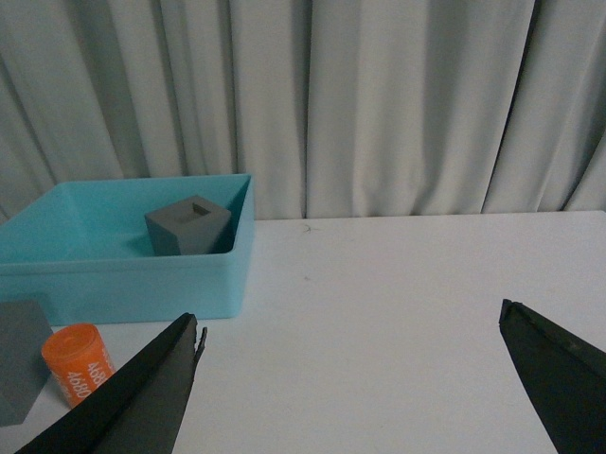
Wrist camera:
what's the side-to-side gap from the fingers to the orange cylinder near x=74, y=354
Report lengths in cm. A rough figure will do.
Left 21 centimetres

Tool tip moves 30 centimetres along its heading. Still short of the orange cylinder near x=74, y=354 afterwards?
No

